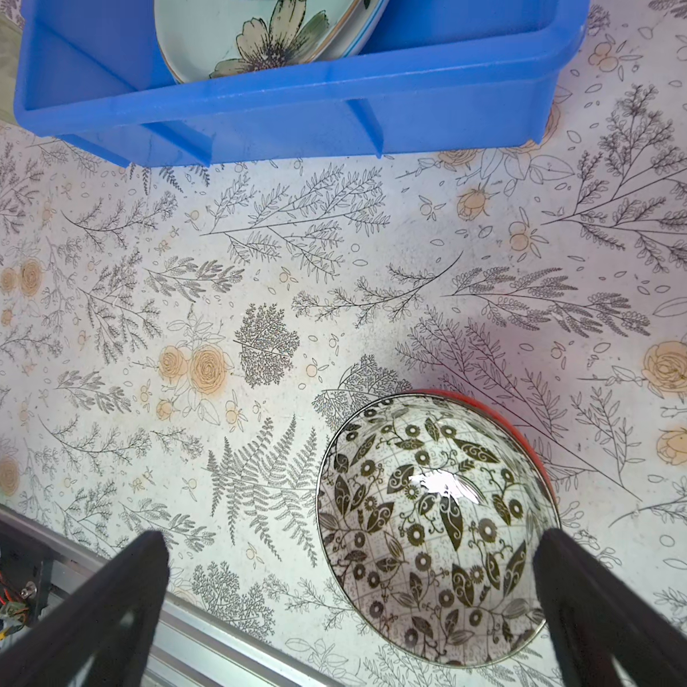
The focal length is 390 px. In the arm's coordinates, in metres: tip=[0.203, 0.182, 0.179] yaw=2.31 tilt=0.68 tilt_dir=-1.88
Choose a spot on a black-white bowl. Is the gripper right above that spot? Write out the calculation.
Black-white bowl: pixel (433, 522)
Going straight down, the gripper lands at: (438, 451)
Offset right in the picture ≈ -0.005 m
Offset up in the picture ≈ -0.040 m
Picture right, in the arm's axes = (cos(yaw), sin(yaw)) = (cos(2.31), sin(2.31)) = (-0.674, 0.739)
Picture up, in the arm's axes = (-sin(yaw), cos(yaw)) = (-0.739, -0.674)
Move = offset right * picture right + offset up * picture up = -0.005 * (-0.674, 0.739) + (-0.040) * (-0.739, -0.674) = (0.033, 0.023) m
New position = tip + move = (0.203, 0.182) + (0.033, 0.023) = (0.236, 0.205) m
Length of the move = sqrt(0.033^2 + 0.023^2) = 0.040 m
Lined up (within 0.02 m)? 0.040 >= 0.02, so no
